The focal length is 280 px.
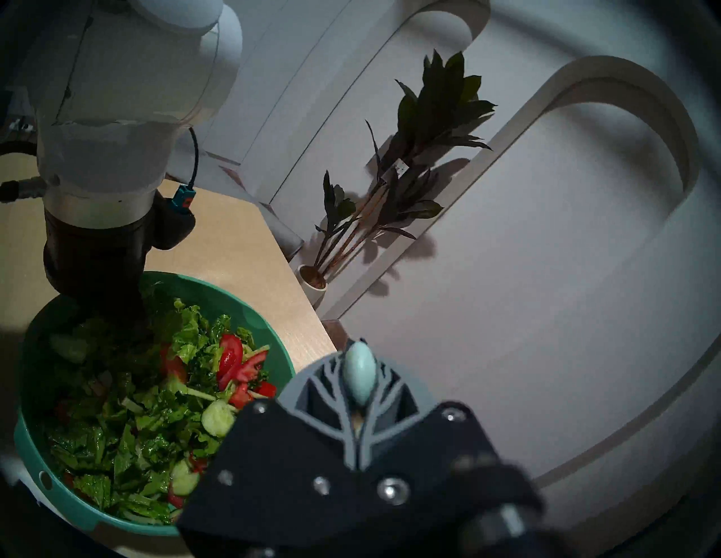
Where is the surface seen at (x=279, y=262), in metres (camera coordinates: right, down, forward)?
(-0.156, -0.033, 0.549)

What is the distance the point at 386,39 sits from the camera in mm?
1780

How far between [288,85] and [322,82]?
0.424 metres

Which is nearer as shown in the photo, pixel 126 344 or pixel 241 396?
pixel 126 344

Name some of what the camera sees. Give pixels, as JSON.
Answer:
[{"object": "pale mint spoon", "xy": [360, 377]}]

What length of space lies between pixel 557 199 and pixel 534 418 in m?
0.996

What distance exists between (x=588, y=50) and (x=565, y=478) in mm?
2031

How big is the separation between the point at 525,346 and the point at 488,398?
0.288 metres

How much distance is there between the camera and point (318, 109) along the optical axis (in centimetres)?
200.5

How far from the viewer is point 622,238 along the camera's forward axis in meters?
1.016

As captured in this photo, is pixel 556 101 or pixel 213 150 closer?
pixel 556 101

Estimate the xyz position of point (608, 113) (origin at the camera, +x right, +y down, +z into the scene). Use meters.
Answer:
(1.223, -0.810, 1.028)

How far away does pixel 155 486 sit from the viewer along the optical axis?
170mm

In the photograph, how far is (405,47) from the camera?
5.596 feet

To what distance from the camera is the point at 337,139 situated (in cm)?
201.7

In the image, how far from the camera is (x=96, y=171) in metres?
0.111

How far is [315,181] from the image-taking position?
6.968ft

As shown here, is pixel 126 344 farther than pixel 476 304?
No
